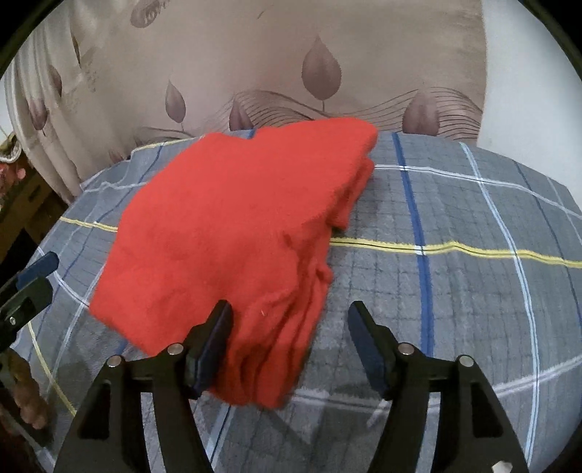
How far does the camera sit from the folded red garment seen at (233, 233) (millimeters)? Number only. 125
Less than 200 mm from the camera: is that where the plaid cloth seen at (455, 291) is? Yes
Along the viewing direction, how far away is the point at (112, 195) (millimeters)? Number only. 315
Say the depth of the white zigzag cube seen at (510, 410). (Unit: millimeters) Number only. Not in frame
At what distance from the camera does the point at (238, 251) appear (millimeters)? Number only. 119
